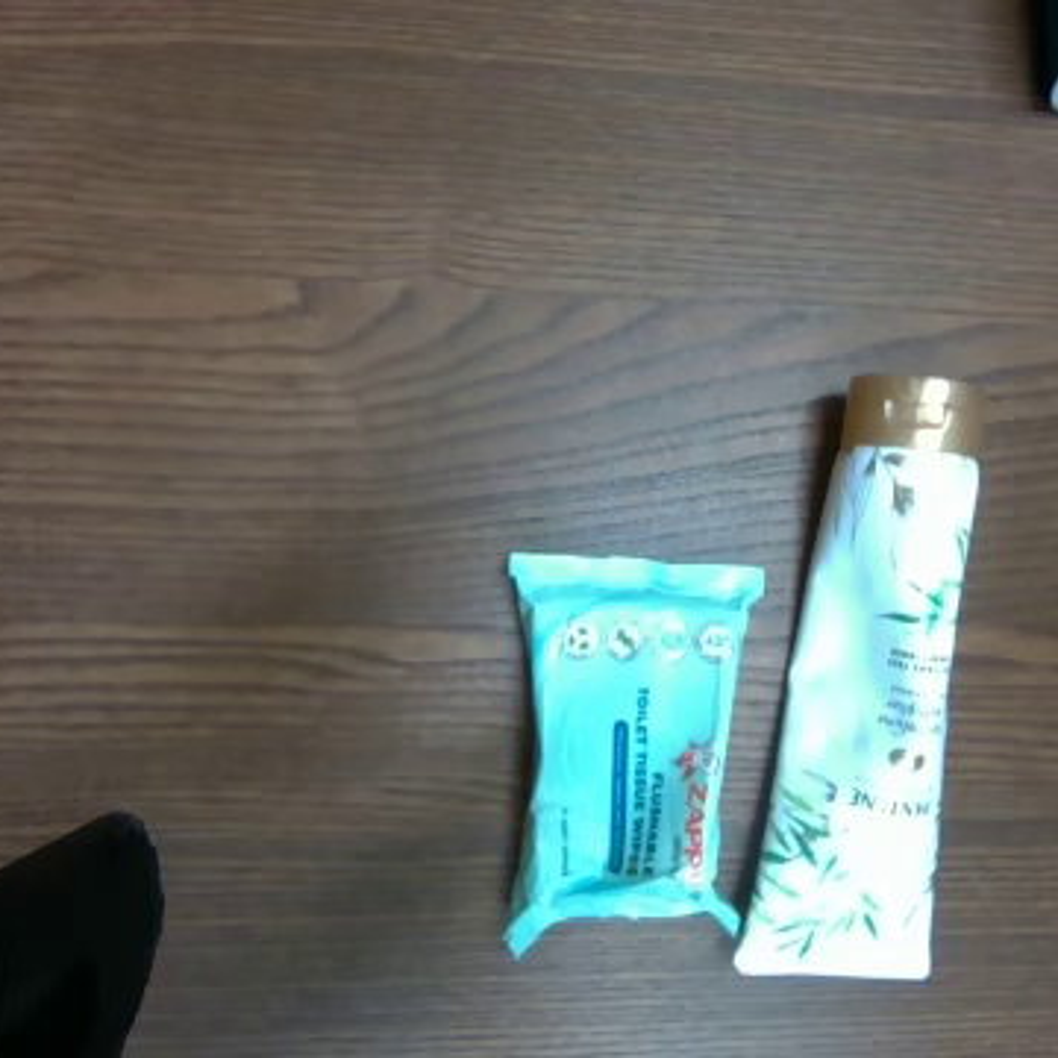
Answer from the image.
(1) Looking at a transparency of this image from its reverse side, is the tube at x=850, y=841 to the right or left?
Solution: Left.
(2) If the photo is cropped starting at the upper edge, would the blue packet at x=633, y=621 be removed before the tube?
Solution: Yes.
(3) To reach the tube starting at the blue packet at x=633, y=621, which would be the wrong way to move in the image, left or right?
Solution: Left.
(4) If a gradient fades the image to black at its top edge, which of the tube or the blue packet at x=633, y=621 would be dimmed more?
Solution: The blue packet.
